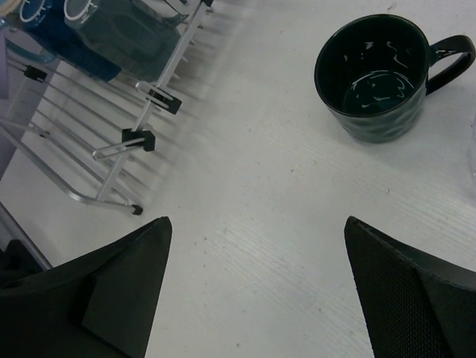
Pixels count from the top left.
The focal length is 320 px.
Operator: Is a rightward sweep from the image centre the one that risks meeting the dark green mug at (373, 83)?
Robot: yes
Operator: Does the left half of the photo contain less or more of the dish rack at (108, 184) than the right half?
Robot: more
